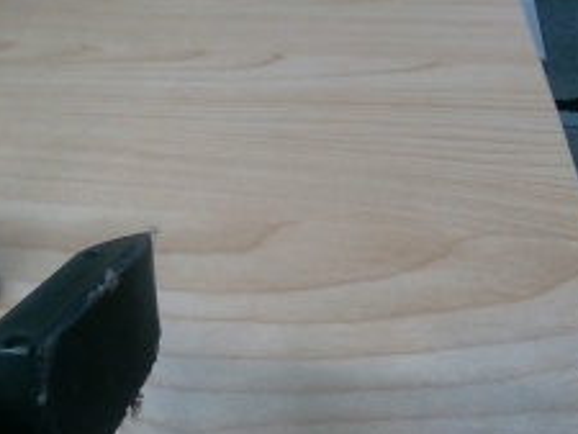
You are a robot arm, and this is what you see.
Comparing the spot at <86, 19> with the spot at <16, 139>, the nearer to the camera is the spot at <16, 139>.
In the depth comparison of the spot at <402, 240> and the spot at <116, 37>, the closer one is the spot at <402, 240>.
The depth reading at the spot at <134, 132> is 20 centimeters.
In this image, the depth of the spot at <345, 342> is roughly 14 centimeters.
